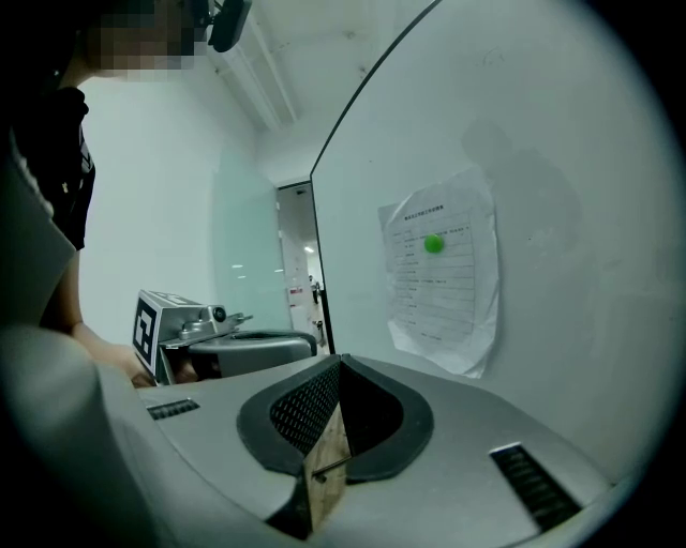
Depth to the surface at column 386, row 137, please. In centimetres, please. approx. 28.5cm
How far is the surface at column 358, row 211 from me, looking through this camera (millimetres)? approx. 409mm
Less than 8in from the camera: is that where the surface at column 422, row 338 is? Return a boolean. false
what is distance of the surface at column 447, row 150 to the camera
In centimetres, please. approx. 18.5cm
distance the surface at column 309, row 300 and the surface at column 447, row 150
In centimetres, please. approx. 230.7cm
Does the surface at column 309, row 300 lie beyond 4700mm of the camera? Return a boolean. false
